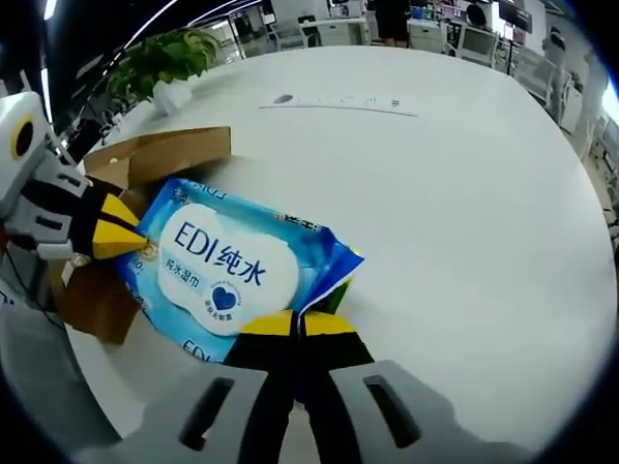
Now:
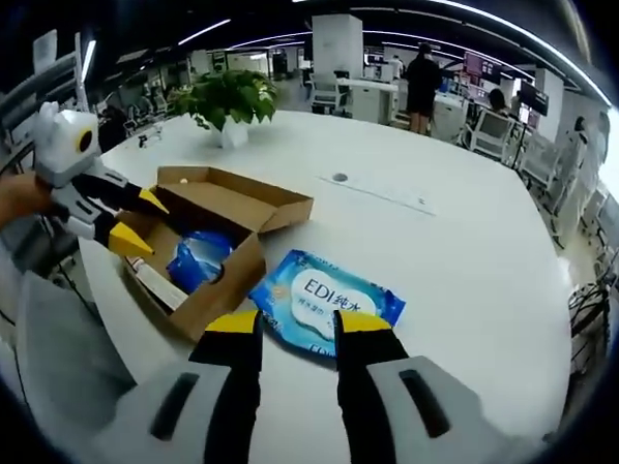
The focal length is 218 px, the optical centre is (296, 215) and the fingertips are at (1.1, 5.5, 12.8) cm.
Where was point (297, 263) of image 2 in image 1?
[175, 199]
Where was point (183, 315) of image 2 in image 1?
[70, 309]
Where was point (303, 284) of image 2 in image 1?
[174, 233]
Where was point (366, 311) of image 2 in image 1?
[281, 278]
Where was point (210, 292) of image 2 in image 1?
[88, 276]
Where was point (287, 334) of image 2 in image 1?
[157, 319]
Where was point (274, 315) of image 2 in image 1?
[139, 289]
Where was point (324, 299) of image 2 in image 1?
[201, 256]
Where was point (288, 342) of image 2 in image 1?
[161, 332]
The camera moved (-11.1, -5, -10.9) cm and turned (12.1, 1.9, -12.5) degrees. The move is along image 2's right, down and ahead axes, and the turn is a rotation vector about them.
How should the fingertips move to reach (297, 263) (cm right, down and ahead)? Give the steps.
Match in image 1: (175, 199)
Lens distortion: noticeable, but triangulation still works here
Corrected for the turn = (175, 199) rotated by (-12.1, -1.9, 12.5) degrees = (168, 218)
Disparity in x = 168 - 297 = -129 px
Pixels from centre = 168 - 296 = -128 px
Depth = (focal length * move right - pixels from centre * move ahead) / disparity = (218 * (-11.1) - (-128) * (-10.9)) / (-129) = (-2419.8 - 1395.2) / (-129) = -3815 / (-129) = 29.6 cm
Right of the camera = (x - centre x) * depth / focal length = (297 - 296) * 29.6 / 218 = 0.1 cm
Down from the camera = (y - centre y) * depth / focal length = (263 - 215) * 29.6 / 218 = 6.5 cm
Offset = (right, down, depth) - fingertips = (0.1, 6.5, 29.6) - (1.1, 5.5, 12.8) = (-1.0, 1.0, 16.8) cm
Between the fingers? no
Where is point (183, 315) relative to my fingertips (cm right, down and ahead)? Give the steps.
Match in image 1: (70, 309)
Lens distortion: too large to triangulate
Estimated depth: about 19.3 cm
Right of the camera: about -12.1 cm
Down from the camera: about 10.8 cm
Offset = (right, down, depth) - fingertips = (-12.1, 10.8, 19.3) - (1.1, 5.5, 12.8) = (-13.2, 5.3, 6.5) cm
Between the fingers? no
